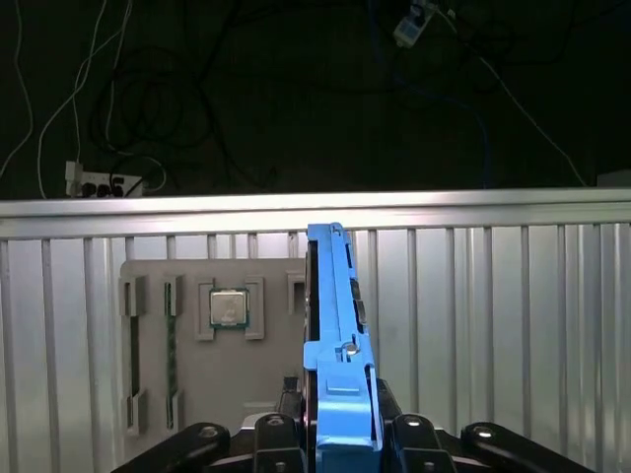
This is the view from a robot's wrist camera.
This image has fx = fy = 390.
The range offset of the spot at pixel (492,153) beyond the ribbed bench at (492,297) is 84.9 centimetres.
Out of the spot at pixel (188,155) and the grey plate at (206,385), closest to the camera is the grey plate at (206,385).
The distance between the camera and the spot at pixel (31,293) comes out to 37.5 centimetres.
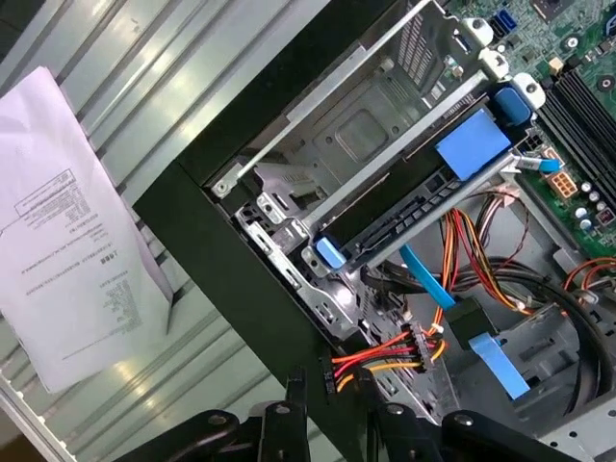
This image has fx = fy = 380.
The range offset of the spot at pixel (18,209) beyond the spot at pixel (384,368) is 23.2 centimetres.
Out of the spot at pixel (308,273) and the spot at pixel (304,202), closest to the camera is the spot at pixel (308,273).
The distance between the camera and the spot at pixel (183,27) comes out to 34.5 centimetres.
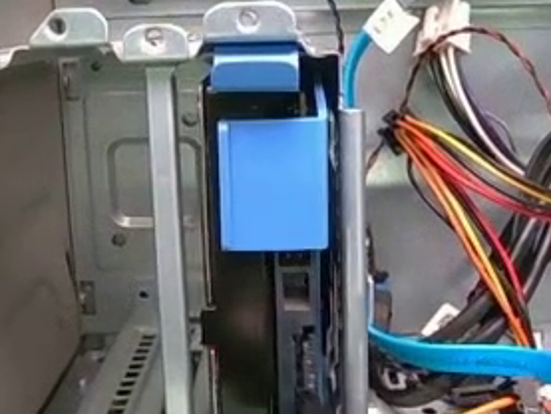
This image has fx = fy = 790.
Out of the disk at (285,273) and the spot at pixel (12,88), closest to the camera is the disk at (285,273).
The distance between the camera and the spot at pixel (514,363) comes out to 20.5 centimetres.
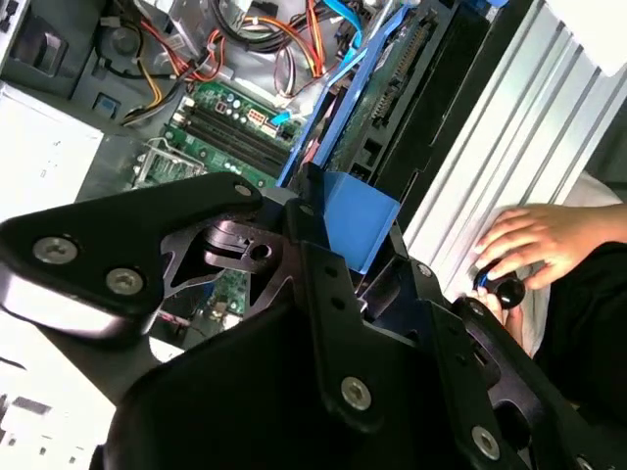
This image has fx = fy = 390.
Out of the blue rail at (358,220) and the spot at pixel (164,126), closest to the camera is the blue rail at (358,220).
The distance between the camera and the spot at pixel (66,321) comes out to 6.3 centimetres.
